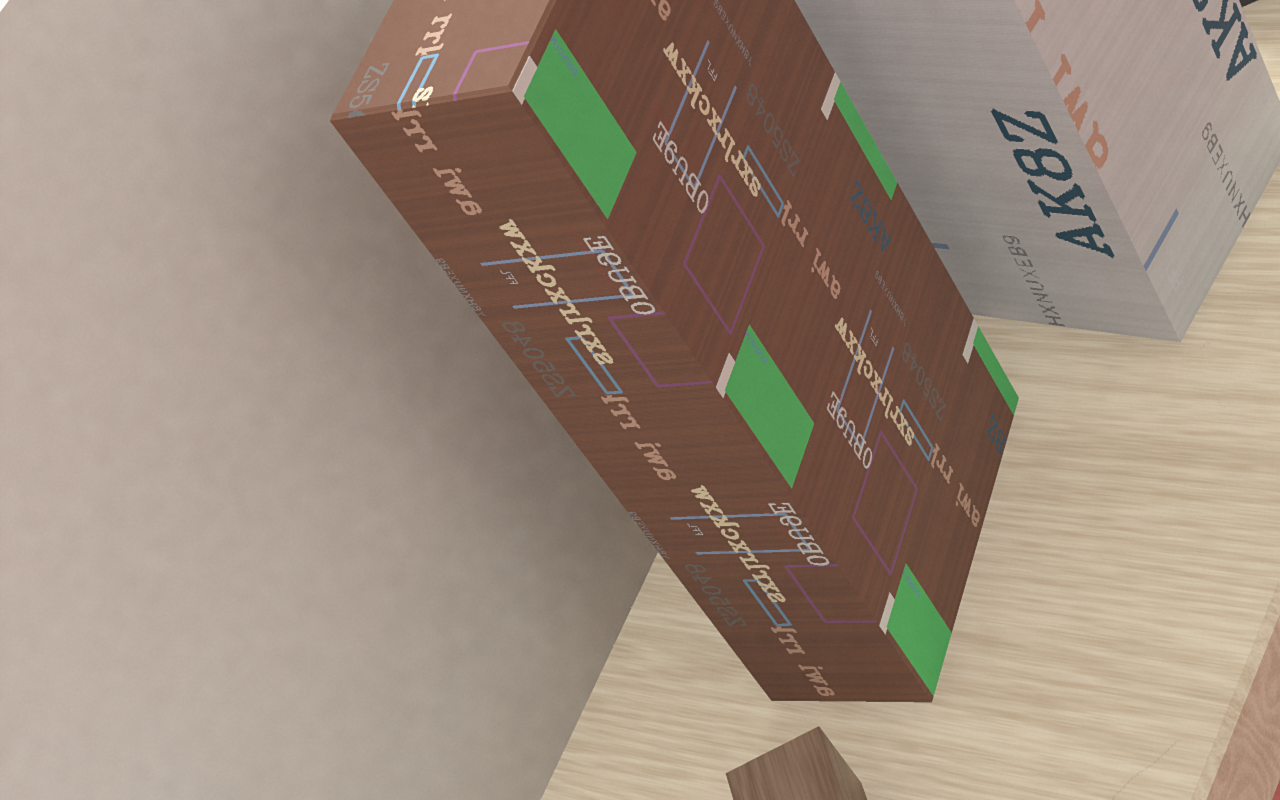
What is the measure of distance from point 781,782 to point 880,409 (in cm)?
8.0

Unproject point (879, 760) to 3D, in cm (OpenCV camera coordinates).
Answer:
(5.1, 7.6, 50.9)

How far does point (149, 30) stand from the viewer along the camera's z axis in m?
0.451

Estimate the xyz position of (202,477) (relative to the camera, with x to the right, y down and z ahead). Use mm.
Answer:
(-84, 15, 463)

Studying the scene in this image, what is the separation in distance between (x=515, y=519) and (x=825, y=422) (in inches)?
3.57

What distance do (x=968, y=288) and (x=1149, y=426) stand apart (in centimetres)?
6.3

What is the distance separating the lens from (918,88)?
0.521 m

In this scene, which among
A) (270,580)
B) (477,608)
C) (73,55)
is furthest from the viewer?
(477,608)

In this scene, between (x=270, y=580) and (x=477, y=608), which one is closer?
(x=270, y=580)

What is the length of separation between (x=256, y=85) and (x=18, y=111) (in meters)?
0.059

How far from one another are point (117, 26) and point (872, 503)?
0.178 metres

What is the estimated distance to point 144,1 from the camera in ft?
1.476

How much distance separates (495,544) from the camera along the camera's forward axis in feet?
1.751

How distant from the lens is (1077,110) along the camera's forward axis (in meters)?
0.502

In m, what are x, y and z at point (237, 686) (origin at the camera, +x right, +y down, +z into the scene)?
(-0.079, 0.056, 0.471)

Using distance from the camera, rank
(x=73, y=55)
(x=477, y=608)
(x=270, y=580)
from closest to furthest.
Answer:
(x=73, y=55) → (x=270, y=580) → (x=477, y=608)

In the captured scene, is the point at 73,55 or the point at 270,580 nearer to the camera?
the point at 73,55

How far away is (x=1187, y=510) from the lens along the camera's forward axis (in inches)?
20.25

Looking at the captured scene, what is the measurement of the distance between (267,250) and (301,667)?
8.4 cm

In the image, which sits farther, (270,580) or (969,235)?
(969,235)

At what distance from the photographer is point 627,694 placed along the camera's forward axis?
1.826 feet

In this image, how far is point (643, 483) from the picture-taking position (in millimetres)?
479

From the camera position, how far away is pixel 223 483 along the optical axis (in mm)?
468
